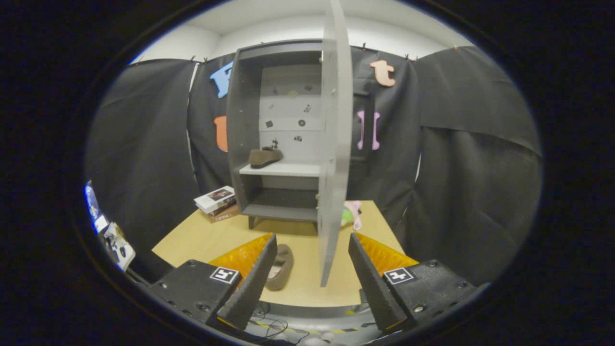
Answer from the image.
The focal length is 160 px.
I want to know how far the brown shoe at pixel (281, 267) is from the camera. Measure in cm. 43.5 cm
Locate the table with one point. (202, 238)
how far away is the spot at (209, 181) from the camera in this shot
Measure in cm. 105.8 cm
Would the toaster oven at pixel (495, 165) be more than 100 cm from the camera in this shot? I don't see a toaster oven.
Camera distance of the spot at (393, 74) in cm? 78.1 cm
